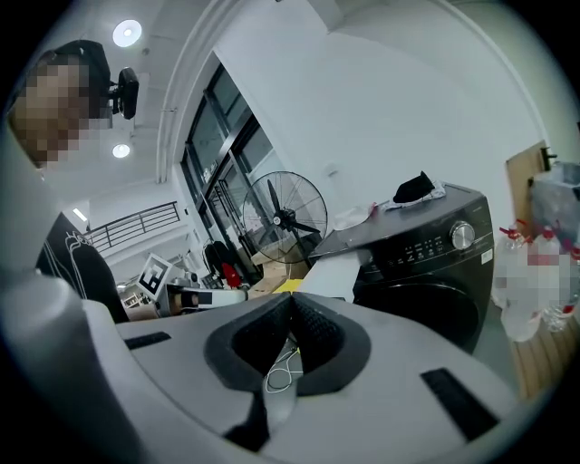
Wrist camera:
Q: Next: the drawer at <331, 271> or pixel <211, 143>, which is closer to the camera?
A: drawer at <331, 271>
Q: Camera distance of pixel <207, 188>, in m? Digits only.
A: 2.950
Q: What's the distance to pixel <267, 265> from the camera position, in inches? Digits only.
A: 69.6
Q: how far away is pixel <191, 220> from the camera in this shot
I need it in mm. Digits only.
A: 3816
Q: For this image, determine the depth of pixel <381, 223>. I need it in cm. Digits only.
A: 43.7
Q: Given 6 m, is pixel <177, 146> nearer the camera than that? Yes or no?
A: yes
